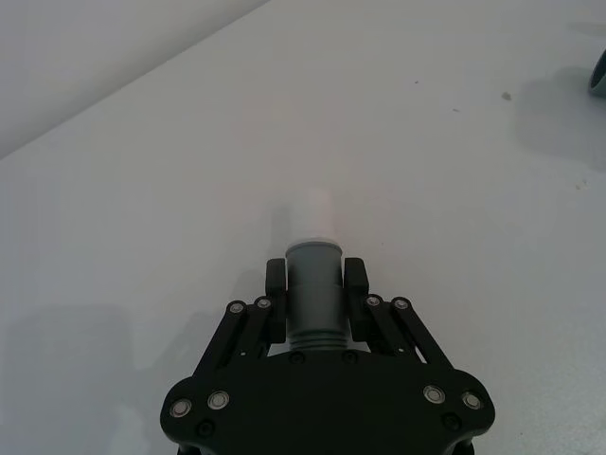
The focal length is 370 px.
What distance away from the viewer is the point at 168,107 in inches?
9.74

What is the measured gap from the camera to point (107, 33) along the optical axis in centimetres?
26.4

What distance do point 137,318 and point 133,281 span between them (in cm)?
2.1

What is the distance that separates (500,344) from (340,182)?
0.346ft

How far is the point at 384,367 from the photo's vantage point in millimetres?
112

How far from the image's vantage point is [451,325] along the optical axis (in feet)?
0.521

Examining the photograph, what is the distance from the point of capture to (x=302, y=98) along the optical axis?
23.2cm

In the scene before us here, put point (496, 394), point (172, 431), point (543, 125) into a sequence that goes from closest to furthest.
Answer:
point (172, 431), point (496, 394), point (543, 125)

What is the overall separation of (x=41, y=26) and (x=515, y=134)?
29.6 centimetres

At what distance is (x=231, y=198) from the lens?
208mm

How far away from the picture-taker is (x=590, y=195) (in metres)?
0.191

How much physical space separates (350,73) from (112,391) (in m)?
0.218

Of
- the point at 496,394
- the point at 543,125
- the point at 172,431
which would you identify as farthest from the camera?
the point at 543,125

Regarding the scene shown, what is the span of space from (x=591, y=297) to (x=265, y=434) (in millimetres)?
159

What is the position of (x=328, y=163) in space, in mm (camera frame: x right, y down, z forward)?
(14, -36, 206)

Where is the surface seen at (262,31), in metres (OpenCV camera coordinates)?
(-0.029, -0.148, 0.277)

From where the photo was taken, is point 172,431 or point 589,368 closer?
point 172,431

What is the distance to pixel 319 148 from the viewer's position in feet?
0.697

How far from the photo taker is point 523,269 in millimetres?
171

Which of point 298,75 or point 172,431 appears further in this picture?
point 298,75

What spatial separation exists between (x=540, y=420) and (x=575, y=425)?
0.014 metres

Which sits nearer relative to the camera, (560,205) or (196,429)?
(196,429)

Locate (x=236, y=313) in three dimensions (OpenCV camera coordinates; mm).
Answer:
(-26, 33, 145)
